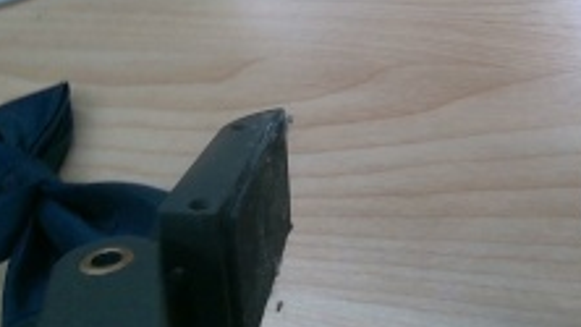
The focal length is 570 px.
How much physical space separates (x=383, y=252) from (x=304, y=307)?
2.4cm

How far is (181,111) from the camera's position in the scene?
0.692 ft

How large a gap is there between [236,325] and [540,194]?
4.04 inches

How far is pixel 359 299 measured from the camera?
145 millimetres

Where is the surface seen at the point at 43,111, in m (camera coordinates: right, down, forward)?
(-0.083, -0.019, 0.212)

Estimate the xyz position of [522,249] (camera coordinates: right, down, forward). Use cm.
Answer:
(5.9, 2.2, 13.9)

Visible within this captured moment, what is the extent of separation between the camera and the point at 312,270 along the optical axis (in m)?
0.155

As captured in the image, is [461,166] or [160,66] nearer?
[461,166]

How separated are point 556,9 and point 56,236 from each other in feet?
0.577

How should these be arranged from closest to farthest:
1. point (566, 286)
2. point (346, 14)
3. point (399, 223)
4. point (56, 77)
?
1. point (566, 286)
2. point (399, 223)
3. point (346, 14)
4. point (56, 77)

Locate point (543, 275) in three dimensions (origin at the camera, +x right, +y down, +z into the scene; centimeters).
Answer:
(6.2, 2.8, 13.3)

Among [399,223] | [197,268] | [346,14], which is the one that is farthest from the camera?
[346,14]

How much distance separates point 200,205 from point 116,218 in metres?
0.113

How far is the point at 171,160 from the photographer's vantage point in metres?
0.197

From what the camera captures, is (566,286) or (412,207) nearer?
(566,286)

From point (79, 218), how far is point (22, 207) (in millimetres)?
15

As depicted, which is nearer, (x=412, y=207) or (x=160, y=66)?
(x=412, y=207)

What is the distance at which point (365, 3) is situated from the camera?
22.0cm

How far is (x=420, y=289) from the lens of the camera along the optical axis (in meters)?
0.142

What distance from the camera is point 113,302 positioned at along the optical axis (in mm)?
66

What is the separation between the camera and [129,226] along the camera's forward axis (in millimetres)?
180

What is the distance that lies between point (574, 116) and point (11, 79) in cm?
22.2

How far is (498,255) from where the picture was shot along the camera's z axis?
0.140m
